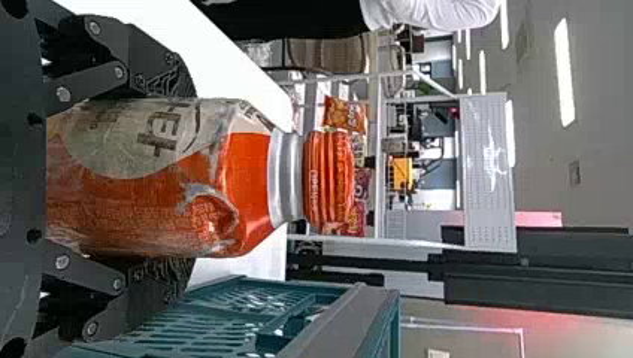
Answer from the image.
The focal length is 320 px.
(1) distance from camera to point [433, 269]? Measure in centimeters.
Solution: 133.5 centimeters.
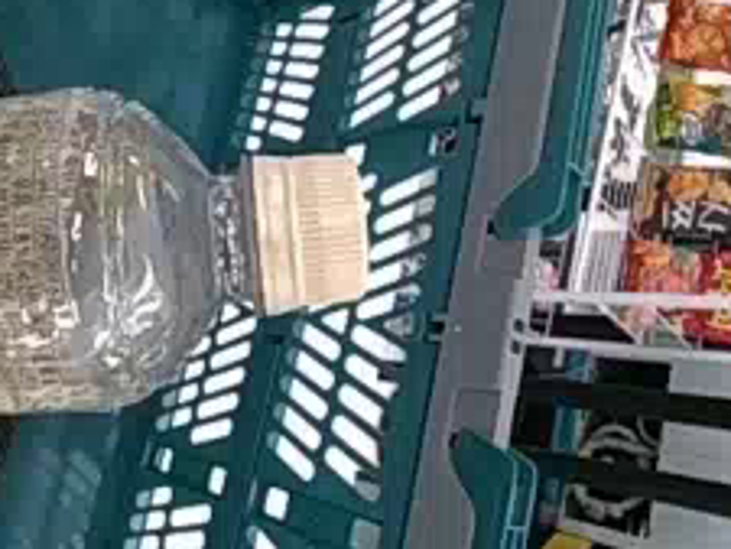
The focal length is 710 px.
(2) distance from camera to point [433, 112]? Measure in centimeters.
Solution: 32.4 centimeters.
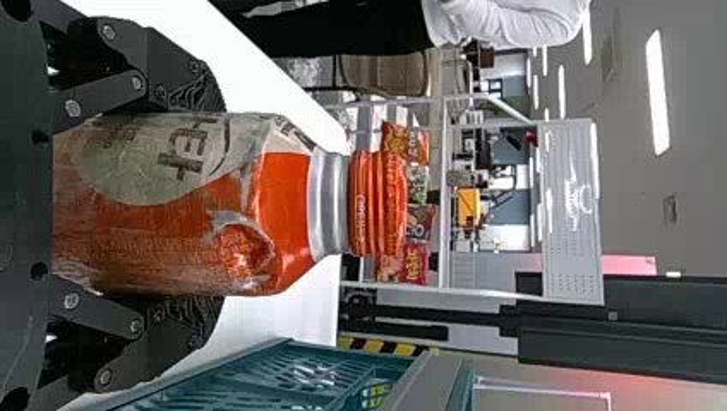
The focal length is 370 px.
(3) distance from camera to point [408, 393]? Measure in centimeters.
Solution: 29.6 centimeters.
